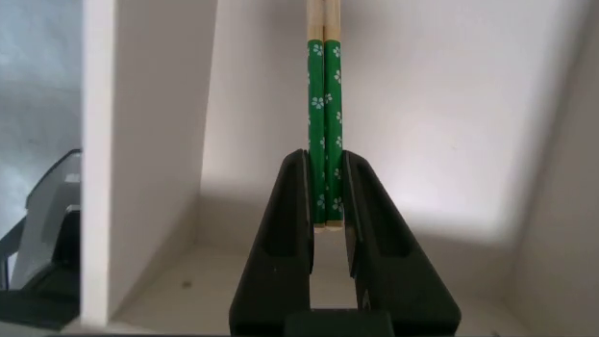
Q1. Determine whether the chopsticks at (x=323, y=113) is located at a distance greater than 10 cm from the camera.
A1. Yes.

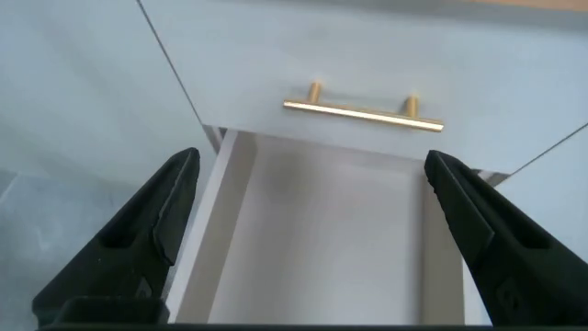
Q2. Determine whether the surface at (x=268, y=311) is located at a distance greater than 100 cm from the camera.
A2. No.

